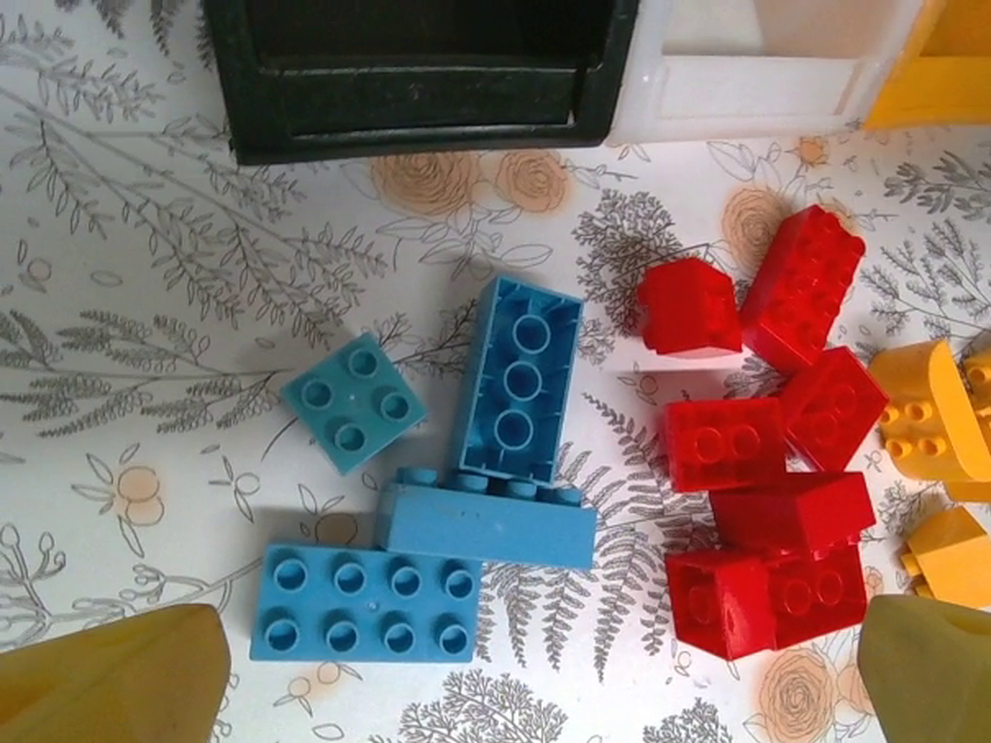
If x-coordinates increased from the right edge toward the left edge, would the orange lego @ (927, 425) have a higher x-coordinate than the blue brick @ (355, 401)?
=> no
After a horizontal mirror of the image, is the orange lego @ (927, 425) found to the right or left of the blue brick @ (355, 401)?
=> left
